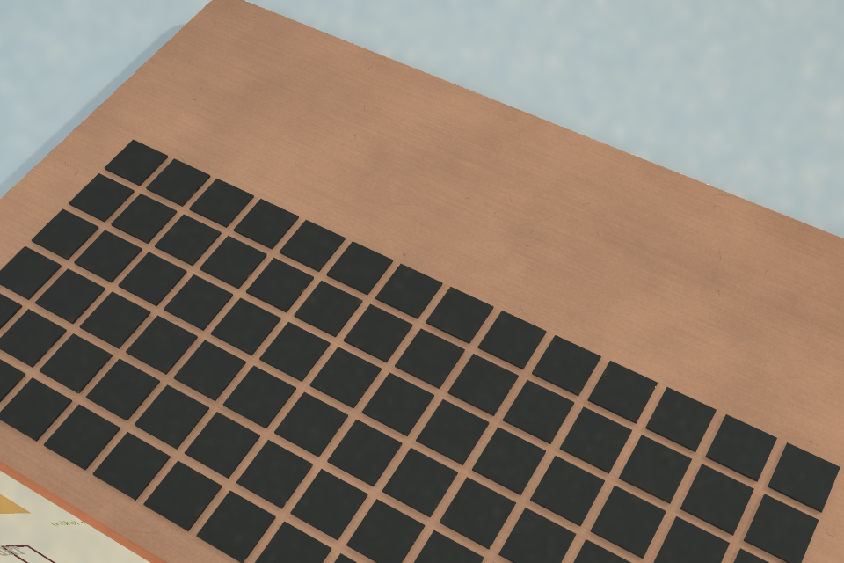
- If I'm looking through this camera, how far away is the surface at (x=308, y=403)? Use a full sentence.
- The z-distance from the camera to the surface at (x=308, y=403) is 33.7 cm.
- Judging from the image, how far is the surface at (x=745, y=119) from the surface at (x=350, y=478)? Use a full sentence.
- distance from the surface at (x=745, y=119) to the surface at (x=350, y=478) is roughly 21.2 cm
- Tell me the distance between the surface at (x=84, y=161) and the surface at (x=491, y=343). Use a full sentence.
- The Euclidean distance from the surface at (x=84, y=161) to the surface at (x=491, y=343) measures 16.4 cm.
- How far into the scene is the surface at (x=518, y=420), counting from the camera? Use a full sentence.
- The surface at (x=518, y=420) appears at a camera distance of 33.2 cm.
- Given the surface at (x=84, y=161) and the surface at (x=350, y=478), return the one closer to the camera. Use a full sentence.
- In the depth comparison of the surface at (x=84, y=161) and the surface at (x=350, y=478), the closer one is the surface at (x=350, y=478).
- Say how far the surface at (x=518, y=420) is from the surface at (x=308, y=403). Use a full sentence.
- The 3D distance between the surface at (x=518, y=420) and the surface at (x=308, y=403) comes to 6.4 cm.
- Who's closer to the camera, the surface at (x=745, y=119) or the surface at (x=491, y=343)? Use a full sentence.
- Of the surface at (x=745, y=119) and the surface at (x=491, y=343), the camera is closer to the surface at (x=491, y=343).
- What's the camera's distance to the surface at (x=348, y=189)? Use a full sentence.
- Along the camera's viewing axis, the surface at (x=348, y=189) is 38.9 cm out.
